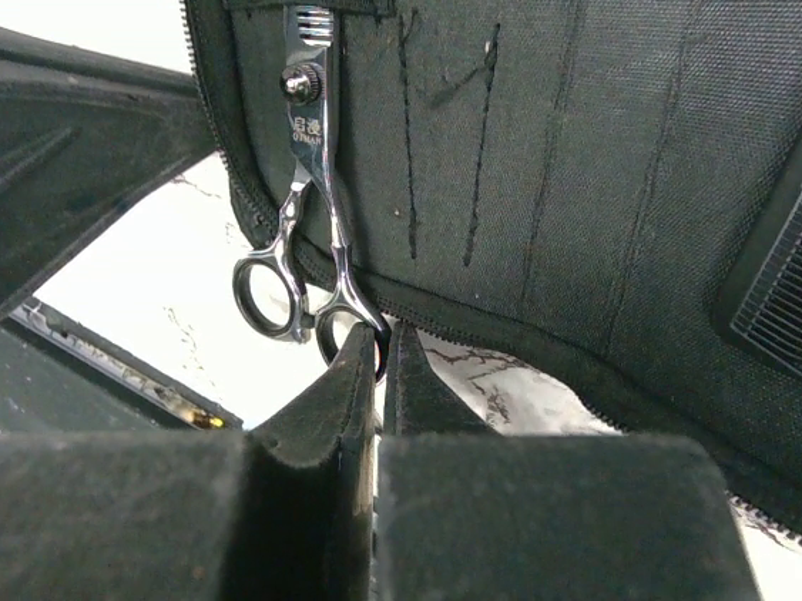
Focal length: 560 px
If the black comb were turned to face away from the plain scissors, which way would it face in the image, right or left? Answer: right
With zero at the image's left edge, would a horizontal ruler reading at the plain scissors exceed one at the black comb? Answer: no
